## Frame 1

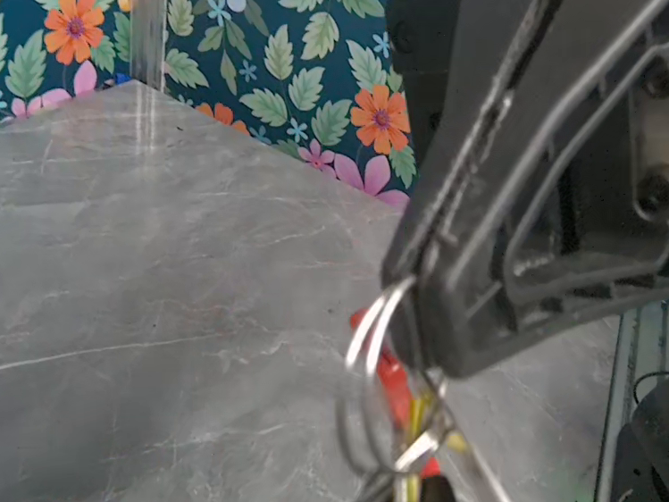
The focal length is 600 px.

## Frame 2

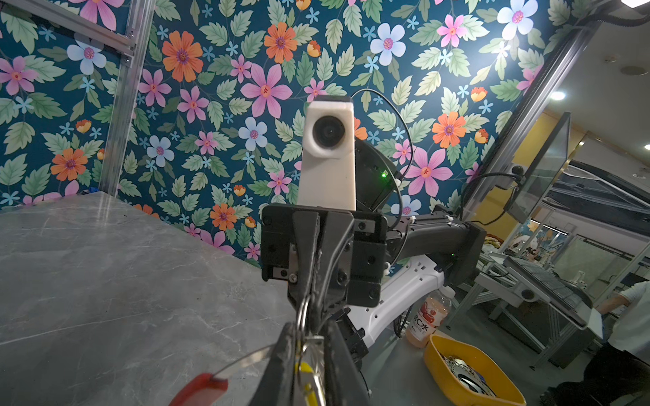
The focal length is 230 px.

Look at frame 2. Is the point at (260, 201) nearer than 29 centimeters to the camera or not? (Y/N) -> N
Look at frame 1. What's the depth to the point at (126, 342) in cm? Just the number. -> 52.8
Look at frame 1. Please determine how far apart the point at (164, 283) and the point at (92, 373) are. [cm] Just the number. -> 10.4
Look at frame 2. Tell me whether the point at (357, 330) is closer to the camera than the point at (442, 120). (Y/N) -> Y
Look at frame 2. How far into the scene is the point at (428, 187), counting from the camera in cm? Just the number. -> 66.0
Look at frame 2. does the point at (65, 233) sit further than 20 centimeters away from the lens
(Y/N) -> Y
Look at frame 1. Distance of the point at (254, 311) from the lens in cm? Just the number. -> 57.3
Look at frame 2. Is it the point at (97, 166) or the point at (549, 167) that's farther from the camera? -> point at (97, 166)
